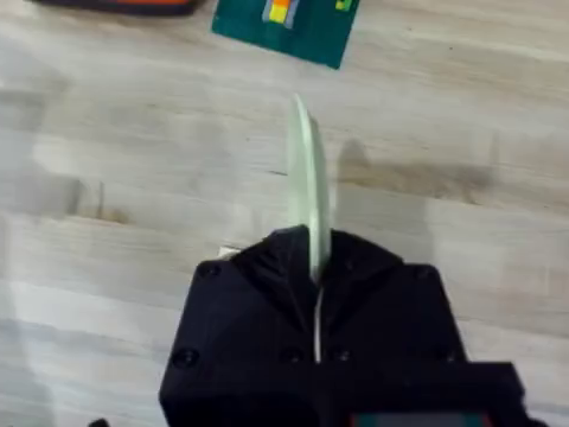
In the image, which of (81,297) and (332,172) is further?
(81,297)

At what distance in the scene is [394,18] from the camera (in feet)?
1.651

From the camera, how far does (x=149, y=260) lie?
53.8 centimetres

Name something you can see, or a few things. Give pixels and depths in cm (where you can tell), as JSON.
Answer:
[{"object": "wooden table", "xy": [520, 142], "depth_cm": 48.8}, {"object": "pale cream-green plate", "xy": [307, 165]}]

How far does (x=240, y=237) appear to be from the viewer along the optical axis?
0.525 metres

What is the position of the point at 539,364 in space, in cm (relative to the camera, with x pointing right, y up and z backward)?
(29.6, -17.6, -48.7)

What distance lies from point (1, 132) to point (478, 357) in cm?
63.8

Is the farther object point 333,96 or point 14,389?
point 14,389

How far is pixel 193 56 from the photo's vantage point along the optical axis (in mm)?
531

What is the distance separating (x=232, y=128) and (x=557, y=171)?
38.5 centimetres

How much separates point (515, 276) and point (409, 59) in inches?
11.15

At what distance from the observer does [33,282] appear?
1.818 feet

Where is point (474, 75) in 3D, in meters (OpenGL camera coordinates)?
(0.223, 0.162, -0.493)

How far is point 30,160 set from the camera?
1.818 ft

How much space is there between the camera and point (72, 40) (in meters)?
0.548

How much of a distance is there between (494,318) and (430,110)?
254 millimetres

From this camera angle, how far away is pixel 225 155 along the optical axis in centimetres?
52.7
